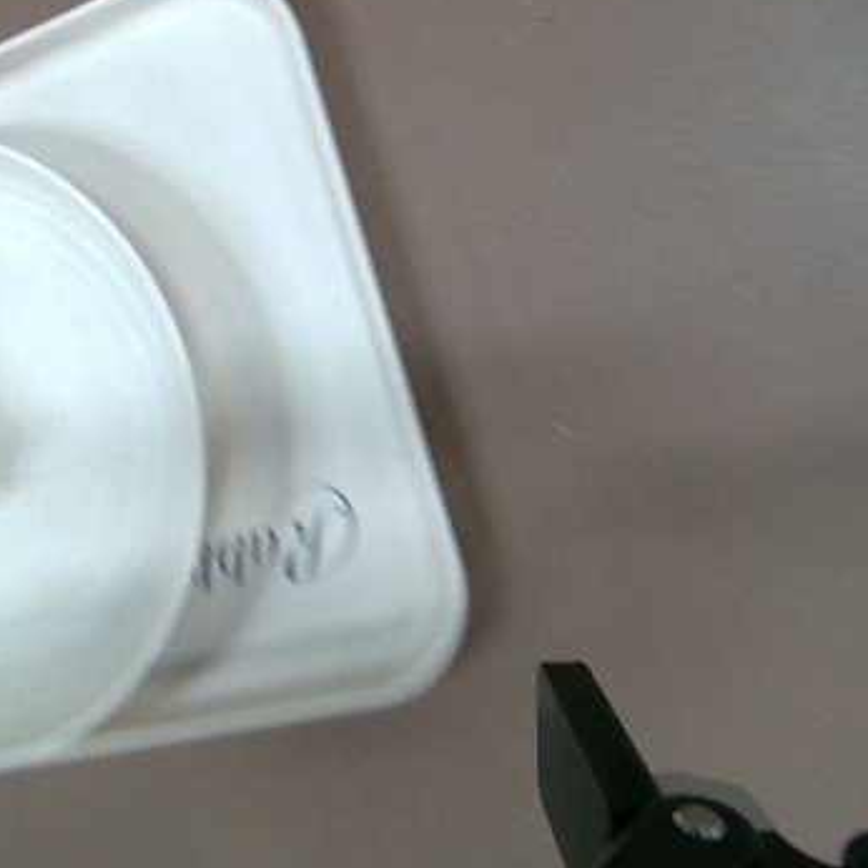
For a narrow frame that holds only half the photo, left or right, which half should go in so the part of the plate located at (x=13, y=555) is included? left
Which way should the camera pan to bring the tray located at (x=297, y=199) to the centre of the view, right or left? left
